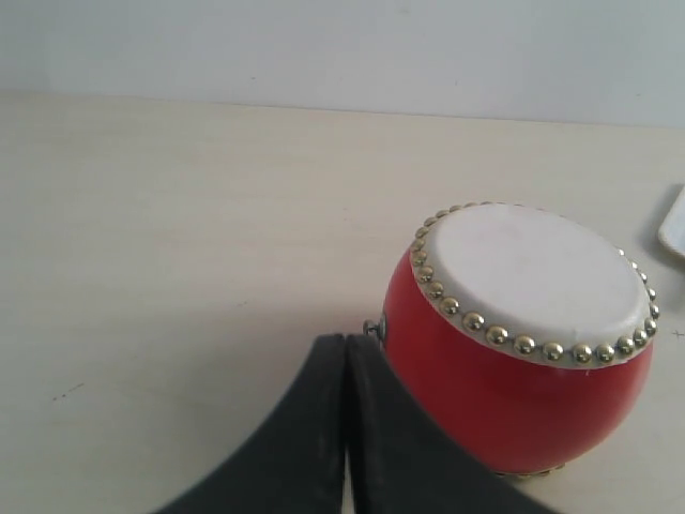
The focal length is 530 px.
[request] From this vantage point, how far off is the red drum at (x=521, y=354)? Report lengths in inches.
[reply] approx. 8.8 inches
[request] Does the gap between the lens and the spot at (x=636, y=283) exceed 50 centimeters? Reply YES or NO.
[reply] NO
